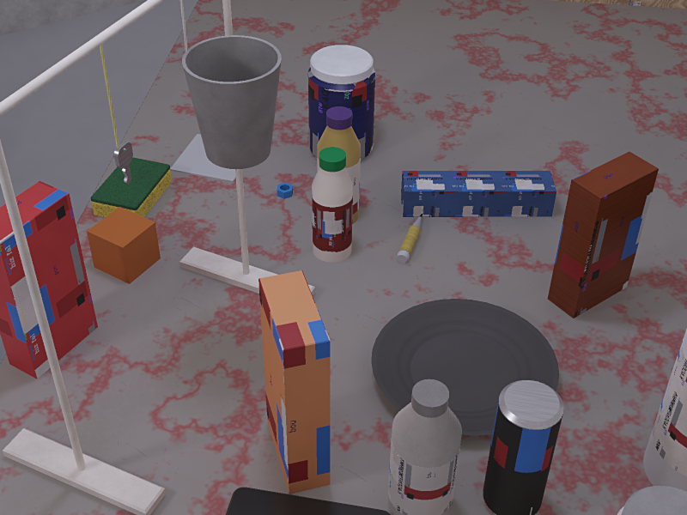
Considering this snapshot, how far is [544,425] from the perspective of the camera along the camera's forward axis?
77.0 centimetres

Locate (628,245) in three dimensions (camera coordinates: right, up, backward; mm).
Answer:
(308, 13, -1039)

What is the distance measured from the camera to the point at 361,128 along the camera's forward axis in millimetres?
1242

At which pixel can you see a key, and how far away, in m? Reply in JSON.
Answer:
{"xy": [124, 159], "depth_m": 0.792}

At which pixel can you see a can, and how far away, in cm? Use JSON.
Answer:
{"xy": [522, 447], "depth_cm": 78.6}

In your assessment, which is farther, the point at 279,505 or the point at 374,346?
the point at 374,346

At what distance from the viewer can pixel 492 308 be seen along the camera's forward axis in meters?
1.042

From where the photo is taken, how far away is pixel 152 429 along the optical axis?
3.053ft

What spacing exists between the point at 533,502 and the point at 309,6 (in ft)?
3.433

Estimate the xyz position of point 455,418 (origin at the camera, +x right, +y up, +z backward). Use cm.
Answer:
(9.3, -13.4, -80.0)

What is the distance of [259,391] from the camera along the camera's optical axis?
96.9cm

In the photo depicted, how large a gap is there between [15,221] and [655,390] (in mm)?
643

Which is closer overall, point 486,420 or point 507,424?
point 507,424

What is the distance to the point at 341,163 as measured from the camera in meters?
1.047

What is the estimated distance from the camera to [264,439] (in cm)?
92.2

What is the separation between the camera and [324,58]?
1.216m

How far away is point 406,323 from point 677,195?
44.2cm

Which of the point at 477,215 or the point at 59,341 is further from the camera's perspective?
the point at 477,215

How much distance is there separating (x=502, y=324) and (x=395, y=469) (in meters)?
0.271
